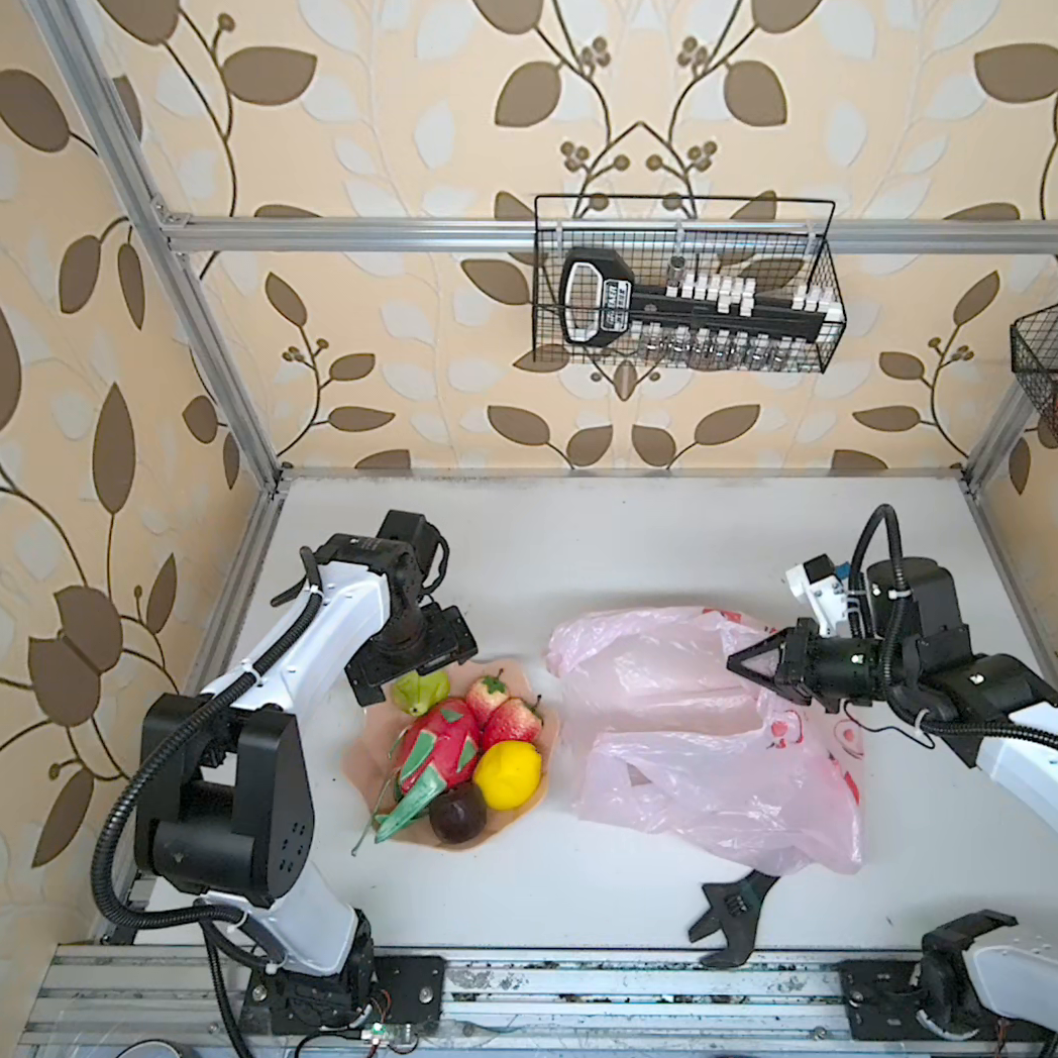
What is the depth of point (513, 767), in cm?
82.4
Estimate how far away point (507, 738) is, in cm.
86.4
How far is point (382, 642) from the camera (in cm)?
73.4
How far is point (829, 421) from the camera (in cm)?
118.6
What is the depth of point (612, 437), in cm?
121.3
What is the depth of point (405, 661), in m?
0.775
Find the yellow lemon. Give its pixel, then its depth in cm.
(508, 775), 82.6 cm
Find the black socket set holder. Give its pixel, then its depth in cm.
(602, 303), 85.5 cm
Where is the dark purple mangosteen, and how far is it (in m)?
(457, 814), 0.784 m
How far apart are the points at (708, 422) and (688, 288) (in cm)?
37.4
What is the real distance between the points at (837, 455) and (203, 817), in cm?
106.7
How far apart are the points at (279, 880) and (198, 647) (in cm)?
70.8
